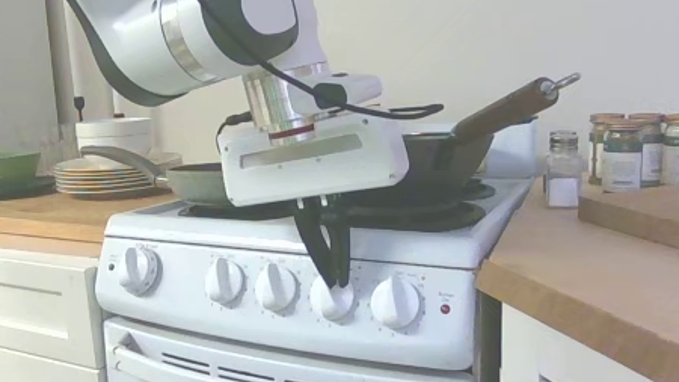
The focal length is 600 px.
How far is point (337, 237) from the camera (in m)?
0.596
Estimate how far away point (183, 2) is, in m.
0.473
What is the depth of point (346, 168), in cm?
56.5
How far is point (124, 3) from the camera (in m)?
0.529
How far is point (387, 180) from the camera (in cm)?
54.7
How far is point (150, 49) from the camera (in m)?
0.501
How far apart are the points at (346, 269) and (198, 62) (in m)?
0.263
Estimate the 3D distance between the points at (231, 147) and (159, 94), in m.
0.110
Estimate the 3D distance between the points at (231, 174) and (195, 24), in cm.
20.4
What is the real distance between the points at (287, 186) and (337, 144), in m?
0.072
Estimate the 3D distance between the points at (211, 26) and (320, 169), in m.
0.183
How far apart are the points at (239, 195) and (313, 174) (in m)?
0.095
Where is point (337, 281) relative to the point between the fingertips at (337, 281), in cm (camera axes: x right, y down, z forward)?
-0.1, -0.2, -1.3
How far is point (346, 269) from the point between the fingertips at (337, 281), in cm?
1.6
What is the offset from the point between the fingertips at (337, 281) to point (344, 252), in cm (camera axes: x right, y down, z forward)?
0.7, -3.1, -0.8
